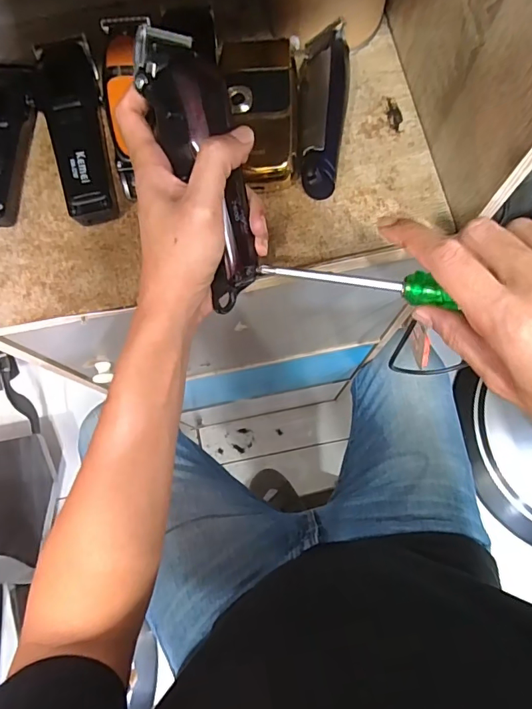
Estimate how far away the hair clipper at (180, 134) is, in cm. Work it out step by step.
Endpoints: (138, 28), (234, 305)
Real span ≈ 19.7 cm
Apparent span = √((234 − 138)² + (305 − 28)²) = 293 px
Focal length ≈ 460 px
Distance = focal length × real span / apparent span = 460 × 19.7 / 293 = 30.9 cm
